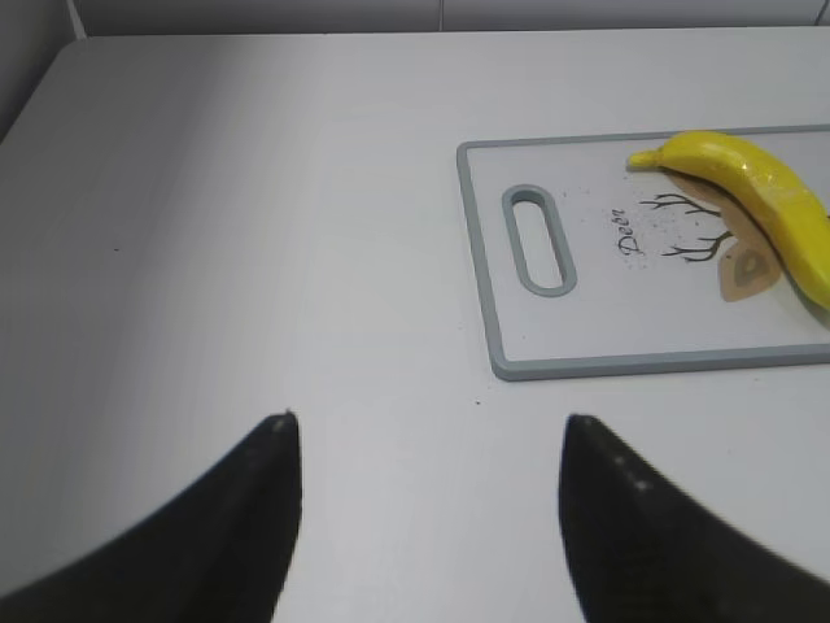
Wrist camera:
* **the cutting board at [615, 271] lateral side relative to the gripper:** Right.
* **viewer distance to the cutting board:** 441 millimetres.
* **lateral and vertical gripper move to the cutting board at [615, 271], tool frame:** 132 millimetres to the right; 68 millimetres down.
